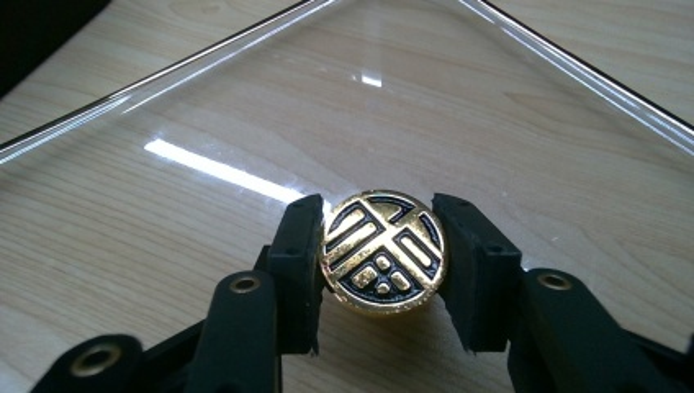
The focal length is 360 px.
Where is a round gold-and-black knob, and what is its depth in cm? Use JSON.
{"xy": [382, 251], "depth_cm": 8.4}
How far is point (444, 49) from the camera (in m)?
0.171
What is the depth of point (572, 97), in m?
0.156
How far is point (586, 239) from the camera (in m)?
0.126
